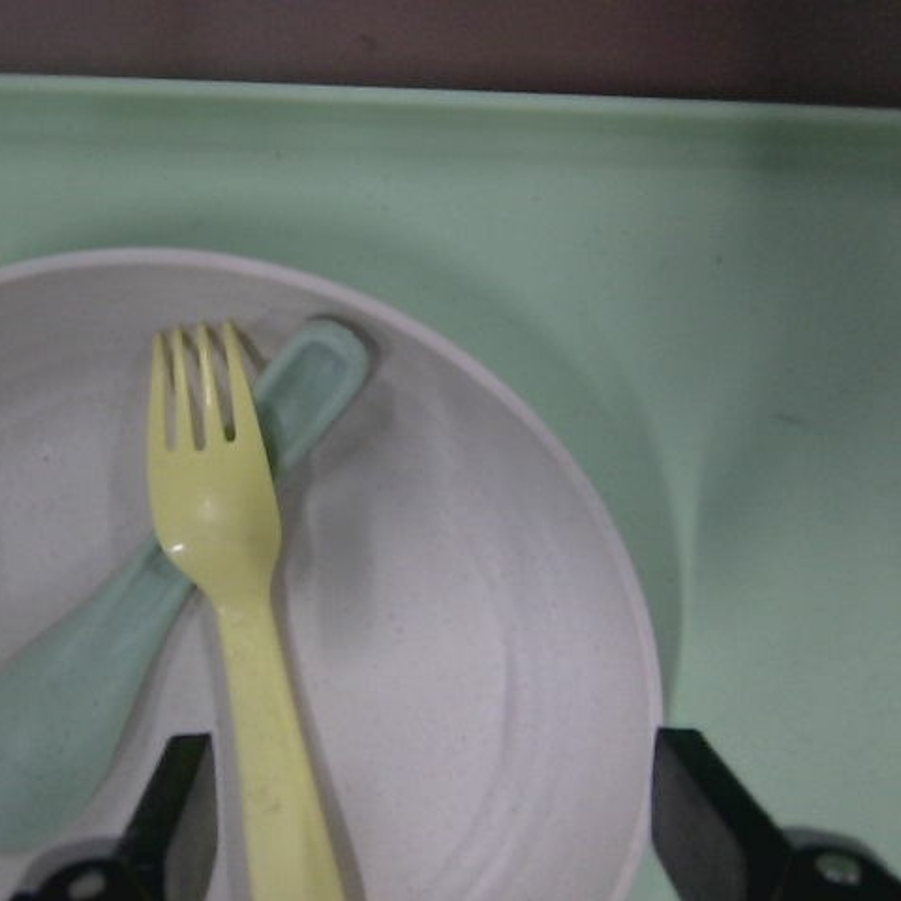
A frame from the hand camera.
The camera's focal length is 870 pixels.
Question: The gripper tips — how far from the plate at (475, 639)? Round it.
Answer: approx 4 centimeters

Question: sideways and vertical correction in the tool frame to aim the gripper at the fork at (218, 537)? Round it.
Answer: 4 centimeters to the left, 4 centimeters up

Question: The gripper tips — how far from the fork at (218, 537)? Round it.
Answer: approx 6 centimeters

